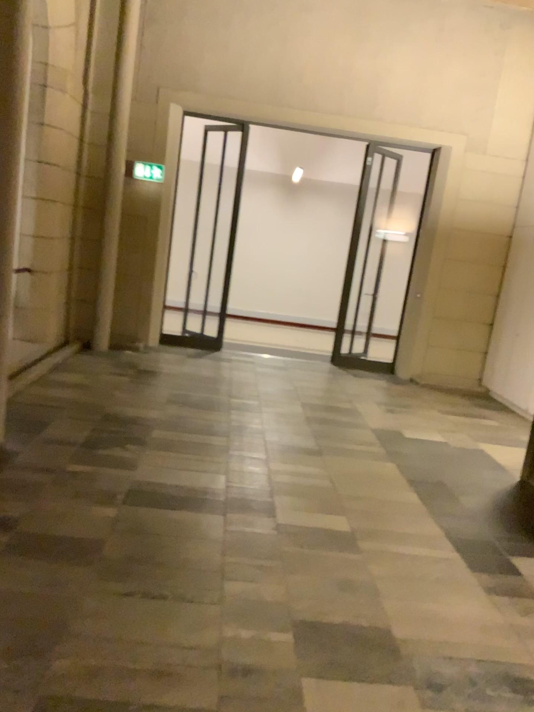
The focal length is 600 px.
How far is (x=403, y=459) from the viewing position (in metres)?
4.86

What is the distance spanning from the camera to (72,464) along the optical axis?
3.84m

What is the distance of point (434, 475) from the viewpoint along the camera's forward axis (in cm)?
460

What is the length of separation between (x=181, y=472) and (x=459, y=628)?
1955 mm

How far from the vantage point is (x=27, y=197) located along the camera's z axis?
3.99 m

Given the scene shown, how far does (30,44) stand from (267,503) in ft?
10.5

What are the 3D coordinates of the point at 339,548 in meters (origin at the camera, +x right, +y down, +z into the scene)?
(0.40, 1.10, 3.28)

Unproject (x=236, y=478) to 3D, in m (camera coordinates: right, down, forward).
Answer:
(-0.20, 0.87, 4.00)

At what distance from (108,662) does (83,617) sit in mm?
274

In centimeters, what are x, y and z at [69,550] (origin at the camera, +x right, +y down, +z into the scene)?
(-94, 97, 285)

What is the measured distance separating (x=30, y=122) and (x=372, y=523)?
3.38 meters

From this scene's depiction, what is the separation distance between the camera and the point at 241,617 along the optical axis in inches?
101

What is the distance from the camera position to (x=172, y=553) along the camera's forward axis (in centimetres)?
296

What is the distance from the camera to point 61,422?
4.53 metres

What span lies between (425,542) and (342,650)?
1.24 meters

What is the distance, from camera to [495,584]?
3.15 metres

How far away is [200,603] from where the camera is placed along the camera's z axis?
8.54 feet
